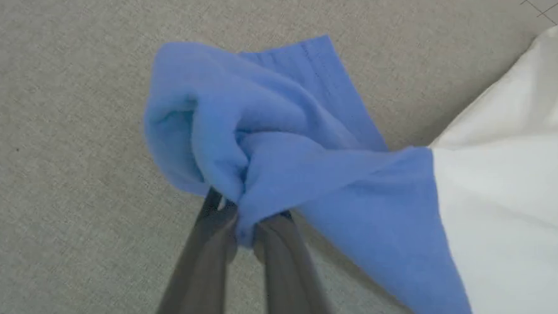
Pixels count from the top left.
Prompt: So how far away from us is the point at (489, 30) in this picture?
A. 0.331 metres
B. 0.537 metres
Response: A

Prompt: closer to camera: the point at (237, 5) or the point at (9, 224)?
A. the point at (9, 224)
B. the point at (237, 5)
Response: A

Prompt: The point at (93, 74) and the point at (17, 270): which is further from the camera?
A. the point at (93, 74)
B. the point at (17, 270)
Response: A

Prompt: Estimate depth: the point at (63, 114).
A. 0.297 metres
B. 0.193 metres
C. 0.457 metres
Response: B

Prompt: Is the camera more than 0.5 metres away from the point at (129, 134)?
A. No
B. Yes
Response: A

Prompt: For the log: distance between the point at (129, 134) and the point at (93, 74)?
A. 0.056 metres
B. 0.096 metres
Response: A

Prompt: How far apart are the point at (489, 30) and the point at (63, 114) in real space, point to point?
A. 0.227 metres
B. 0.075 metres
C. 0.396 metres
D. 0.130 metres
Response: C

